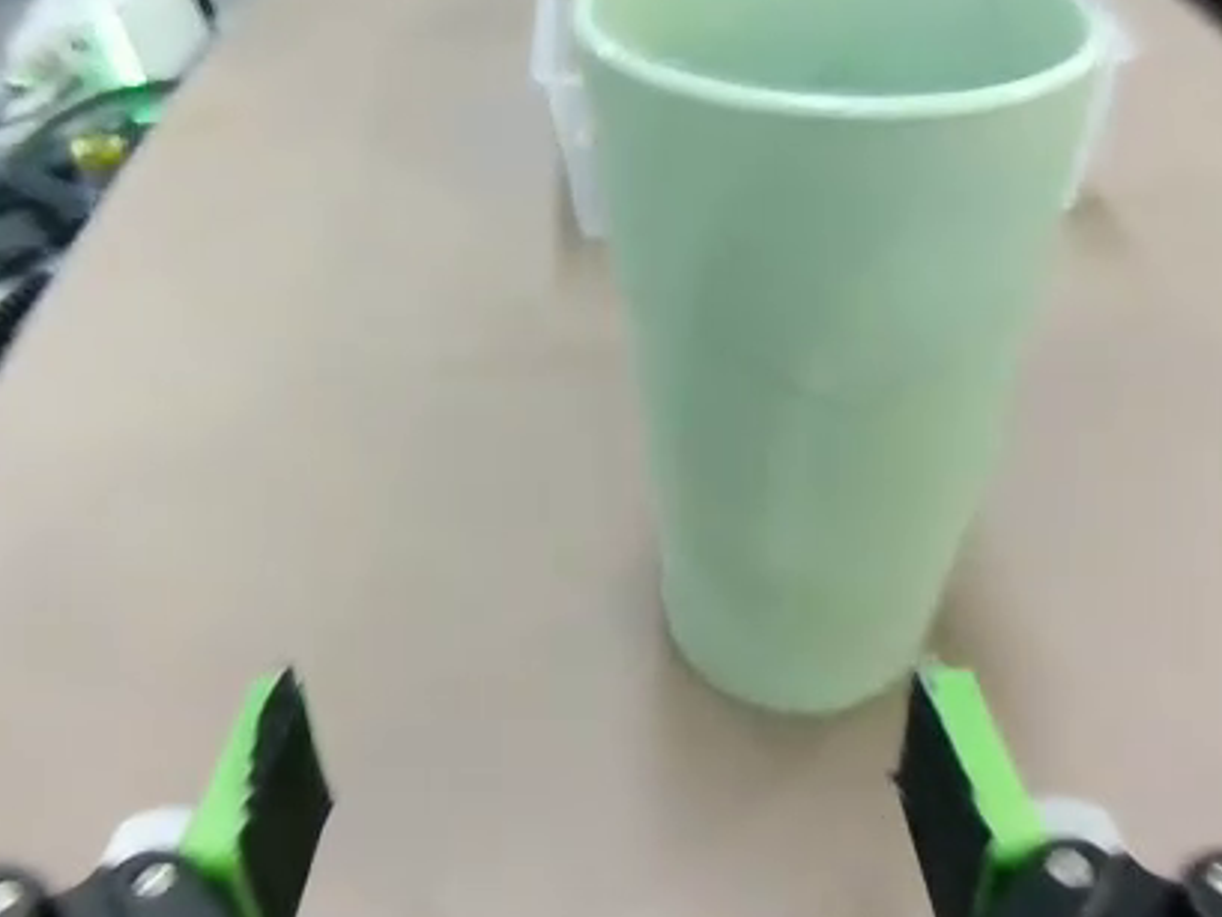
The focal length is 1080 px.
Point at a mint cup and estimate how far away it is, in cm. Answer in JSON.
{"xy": [841, 106], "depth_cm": 13.2}
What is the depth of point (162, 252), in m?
0.423
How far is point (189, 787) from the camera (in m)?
0.238
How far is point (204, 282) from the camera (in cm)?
40.1
